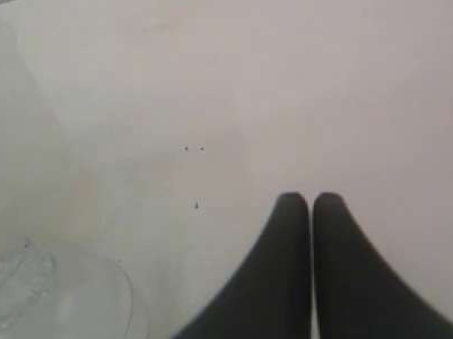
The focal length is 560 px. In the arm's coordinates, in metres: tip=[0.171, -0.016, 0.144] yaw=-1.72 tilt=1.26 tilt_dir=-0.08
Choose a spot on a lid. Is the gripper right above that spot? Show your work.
Lid: pixel (23, 304)
Spot straight below the gripper: below the picture
Error right in the picture ~ -0.152 m
Error up in the picture ~ 0.075 m
Picture right, in the arm's axes = (cos(yaw), sin(yaw)) = (cos(-1.72), sin(-1.72)) = (-0.149, -0.989)
Picture up, in the arm's axes = (-sin(yaw), cos(yaw)) = (0.989, -0.149)
Move = error right * picture right + error up * picture up = -0.152 * (-0.149, -0.989) + 0.075 * (0.989, -0.149) = (0.097, 0.139) m
Goal = tip + move = (0.171, -0.016) + (0.097, 0.139) = (0.268, 0.123) m
Length of the move = sqrt(0.097**2 + 0.139**2) = 0.169 m
Lined up (within 0.02 m)? 0.169 >= 0.02, so no
